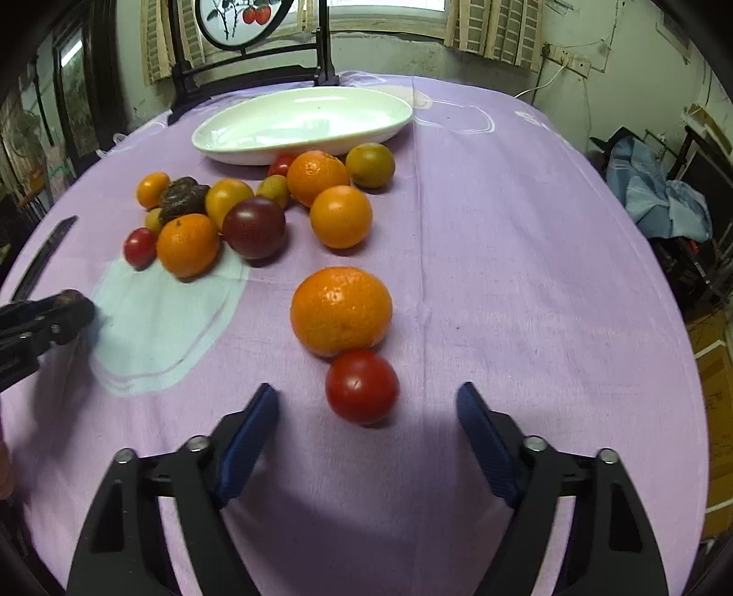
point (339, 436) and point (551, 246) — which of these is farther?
point (551, 246)

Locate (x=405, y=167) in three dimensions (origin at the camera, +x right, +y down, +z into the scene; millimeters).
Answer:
(33, -130, 228)

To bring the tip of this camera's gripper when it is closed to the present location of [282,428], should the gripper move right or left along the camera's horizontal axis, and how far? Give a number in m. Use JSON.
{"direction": "left", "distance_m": 0.038}

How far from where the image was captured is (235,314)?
5.67 inches

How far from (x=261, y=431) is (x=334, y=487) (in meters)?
0.04

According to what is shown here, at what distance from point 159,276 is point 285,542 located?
18.2 cm

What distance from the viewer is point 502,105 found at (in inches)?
14.84

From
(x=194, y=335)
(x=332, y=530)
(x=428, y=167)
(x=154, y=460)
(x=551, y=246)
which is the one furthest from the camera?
(x=428, y=167)

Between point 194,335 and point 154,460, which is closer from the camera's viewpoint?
point 154,460

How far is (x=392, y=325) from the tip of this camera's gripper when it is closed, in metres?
0.03

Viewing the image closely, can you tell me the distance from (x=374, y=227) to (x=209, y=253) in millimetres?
109

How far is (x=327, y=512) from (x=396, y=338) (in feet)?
0.28

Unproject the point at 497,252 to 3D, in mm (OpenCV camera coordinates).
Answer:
(85, -39, 169)

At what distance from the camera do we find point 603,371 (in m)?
0.12

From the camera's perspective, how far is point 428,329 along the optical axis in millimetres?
139

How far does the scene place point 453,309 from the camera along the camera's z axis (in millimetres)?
146

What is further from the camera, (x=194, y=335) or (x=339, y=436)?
(x=194, y=335)

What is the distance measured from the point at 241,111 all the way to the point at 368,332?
39.1 centimetres

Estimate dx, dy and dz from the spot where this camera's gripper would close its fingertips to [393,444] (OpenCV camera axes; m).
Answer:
(0.010, 0.019, -0.021)

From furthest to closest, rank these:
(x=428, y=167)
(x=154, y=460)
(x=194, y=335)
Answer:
1. (x=428, y=167)
2. (x=194, y=335)
3. (x=154, y=460)

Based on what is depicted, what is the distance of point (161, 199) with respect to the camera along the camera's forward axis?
0.615 feet

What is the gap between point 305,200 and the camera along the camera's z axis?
0.17m

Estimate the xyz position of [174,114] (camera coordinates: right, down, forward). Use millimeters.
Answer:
(-426, -437, 393)

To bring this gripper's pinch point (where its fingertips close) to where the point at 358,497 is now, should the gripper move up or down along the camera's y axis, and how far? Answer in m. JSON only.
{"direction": "down", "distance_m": 0.038}

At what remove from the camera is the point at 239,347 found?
0.436ft

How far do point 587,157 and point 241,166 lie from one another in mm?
1392

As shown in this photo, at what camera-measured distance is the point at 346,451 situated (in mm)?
107
